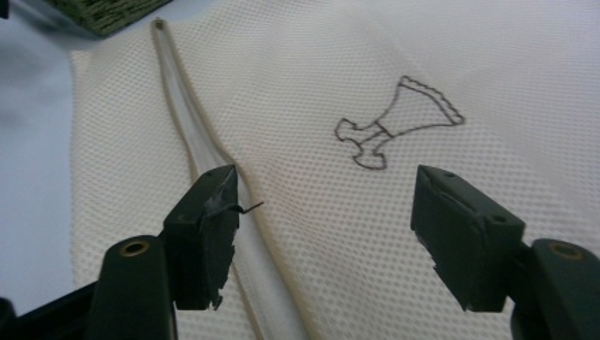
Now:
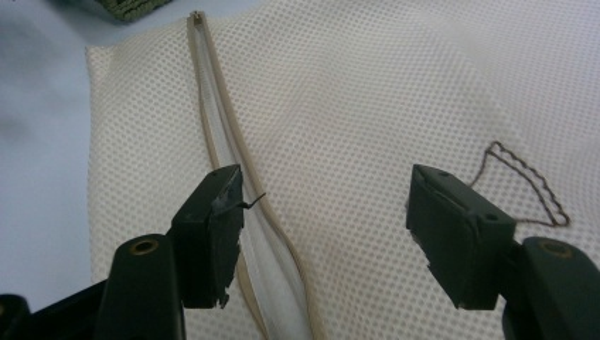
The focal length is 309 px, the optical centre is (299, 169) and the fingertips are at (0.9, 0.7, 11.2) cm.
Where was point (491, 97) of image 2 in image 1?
[413, 61]
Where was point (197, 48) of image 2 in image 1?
[160, 45]
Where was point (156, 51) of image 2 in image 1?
[127, 51]
